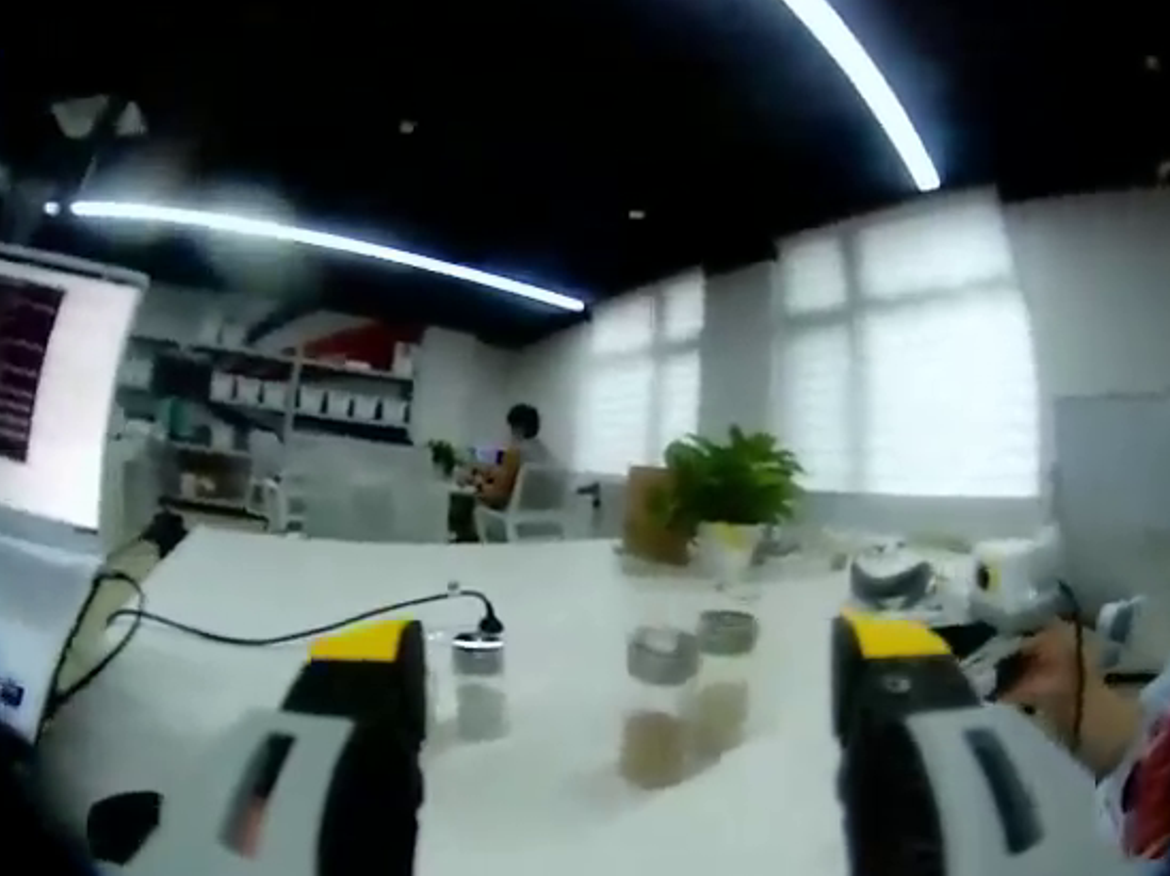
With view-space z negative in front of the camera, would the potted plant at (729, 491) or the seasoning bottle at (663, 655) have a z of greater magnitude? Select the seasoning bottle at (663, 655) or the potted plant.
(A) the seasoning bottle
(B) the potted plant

(B)

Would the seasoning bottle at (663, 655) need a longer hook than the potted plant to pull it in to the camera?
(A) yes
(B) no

(B)

